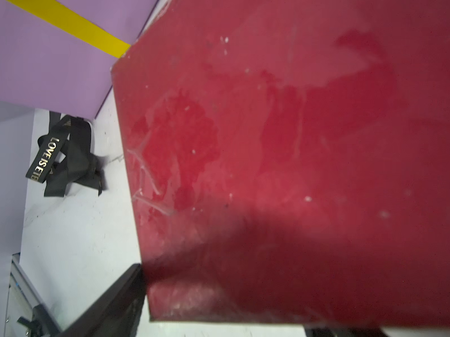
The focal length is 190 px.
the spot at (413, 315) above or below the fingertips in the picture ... below
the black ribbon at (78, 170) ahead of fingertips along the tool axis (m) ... 0.183
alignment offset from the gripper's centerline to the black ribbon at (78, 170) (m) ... left: 0.210; down: 0.044
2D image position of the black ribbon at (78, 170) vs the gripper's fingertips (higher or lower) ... higher
